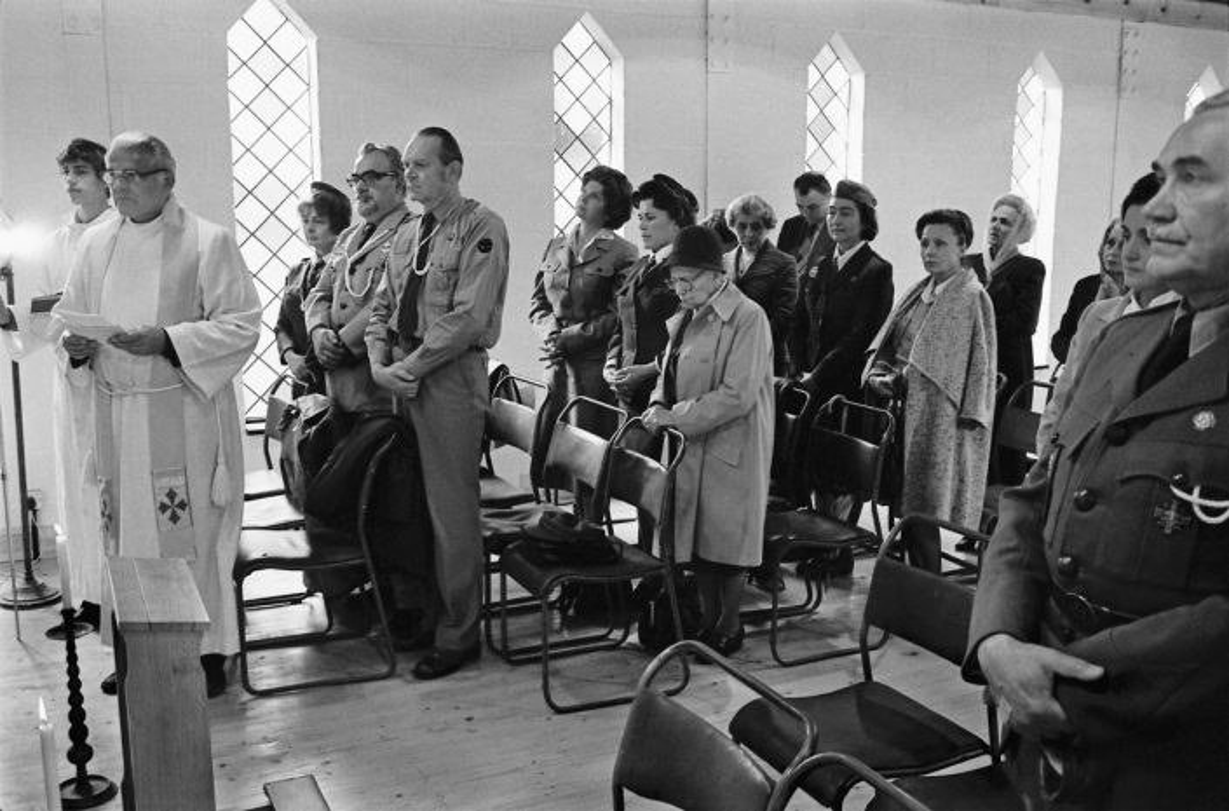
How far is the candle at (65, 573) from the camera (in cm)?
274.0
